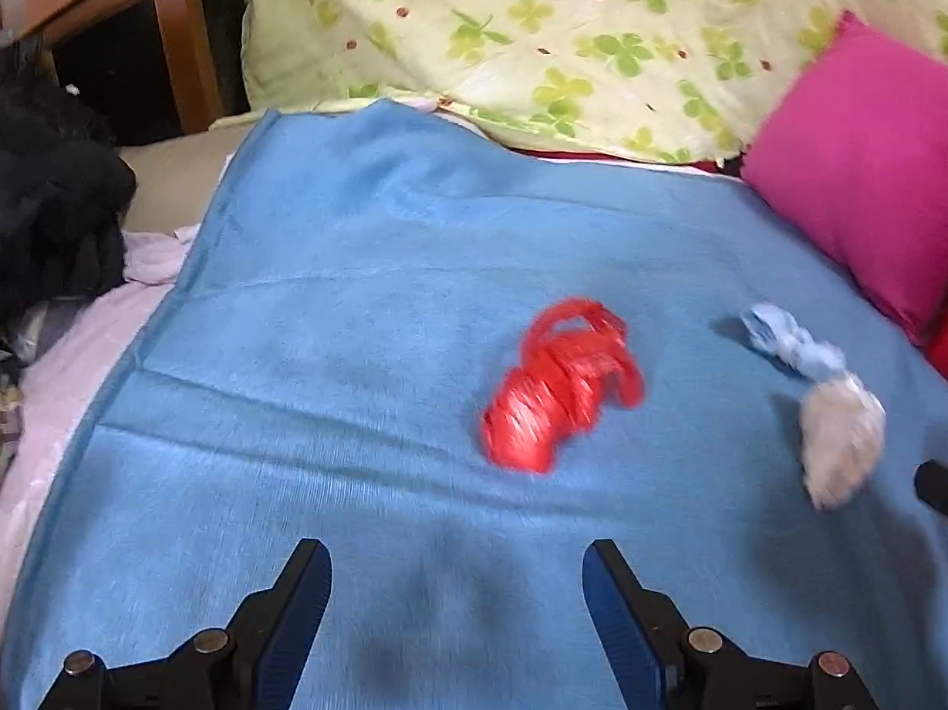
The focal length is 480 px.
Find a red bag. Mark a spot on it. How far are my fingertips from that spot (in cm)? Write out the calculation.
Where the fingertips would meet: pixel (452, 549), depth ≈ 13.1 cm
Red bag: pixel (546, 399), depth ≈ 22.0 cm
Forward = object depth - fingertip depth = 22.0 - 13.1 = 8.9 cm
Right of the fingertips ≈ 4.4 cm
Down from the fingertips ≈ -4.7 cm
Distance = sqrt(forward^2 + right^2 + down^2) = sqrt(8.9^2 + 4.4^2 + (-4.7)^2) = 11.0 cm
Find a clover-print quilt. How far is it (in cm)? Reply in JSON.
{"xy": [593, 51], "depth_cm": 57.9}
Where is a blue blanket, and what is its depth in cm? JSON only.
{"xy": [375, 260], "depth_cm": 37.5}
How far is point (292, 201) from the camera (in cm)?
42.6
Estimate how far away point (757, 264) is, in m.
0.360
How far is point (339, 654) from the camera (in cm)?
18.4
